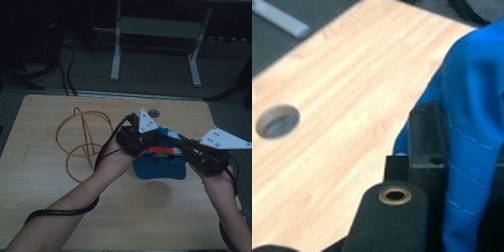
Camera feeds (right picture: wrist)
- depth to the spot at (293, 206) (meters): 0.366
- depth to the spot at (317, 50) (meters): 0.516
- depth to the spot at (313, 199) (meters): 0.368
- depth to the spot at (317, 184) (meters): 0.377
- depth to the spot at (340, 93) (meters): 0.454
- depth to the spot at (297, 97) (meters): 0.464
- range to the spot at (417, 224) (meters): 0.065
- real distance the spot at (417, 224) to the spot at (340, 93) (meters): 0.396
